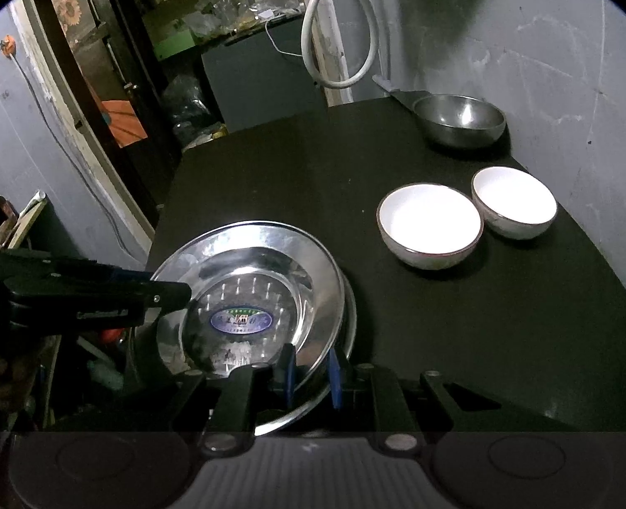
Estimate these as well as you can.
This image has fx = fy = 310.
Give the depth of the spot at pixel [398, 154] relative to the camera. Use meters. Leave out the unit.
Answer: 0.371
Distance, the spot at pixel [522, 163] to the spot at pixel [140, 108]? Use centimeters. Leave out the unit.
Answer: 159.0
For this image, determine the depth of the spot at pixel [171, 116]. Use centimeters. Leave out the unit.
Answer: 143.6
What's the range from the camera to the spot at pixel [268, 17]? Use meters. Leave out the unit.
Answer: 0.922
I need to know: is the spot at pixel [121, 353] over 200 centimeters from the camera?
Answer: No.
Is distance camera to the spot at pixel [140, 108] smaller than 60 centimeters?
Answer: No.
